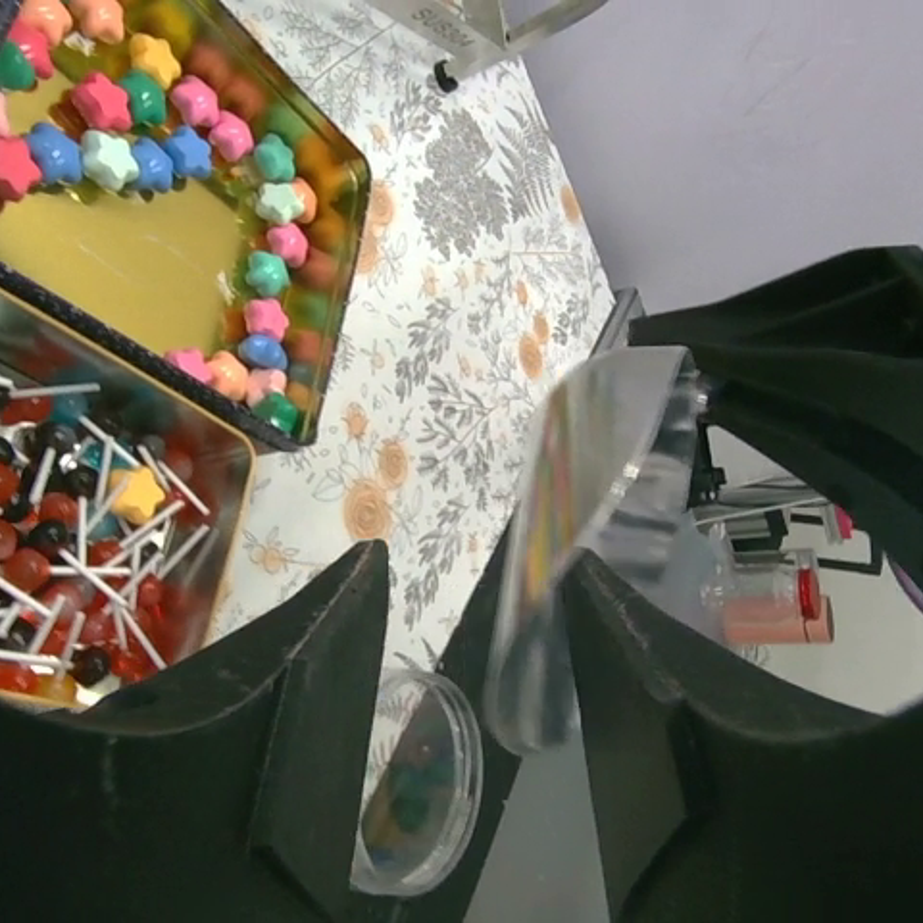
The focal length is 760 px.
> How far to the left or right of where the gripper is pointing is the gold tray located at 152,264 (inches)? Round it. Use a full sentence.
The lateral move that lines the hand up with the gold tray located at 152,264 is 6 in left.
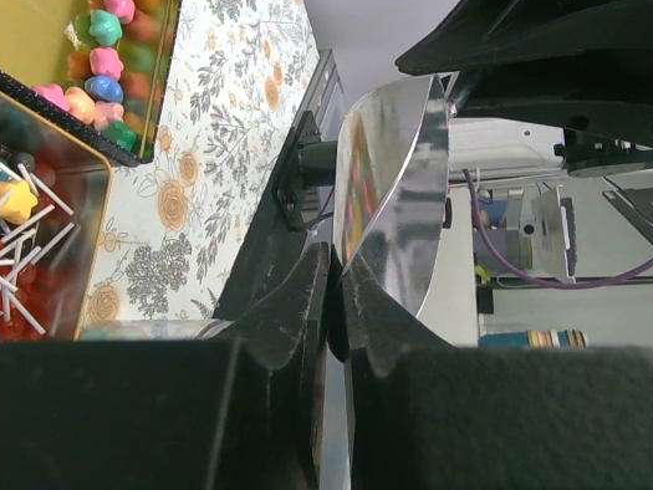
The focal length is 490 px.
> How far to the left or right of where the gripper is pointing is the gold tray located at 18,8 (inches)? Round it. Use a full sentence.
The lateral move that lines the hand up with the gold tray located at 18,8 is 7 in left.
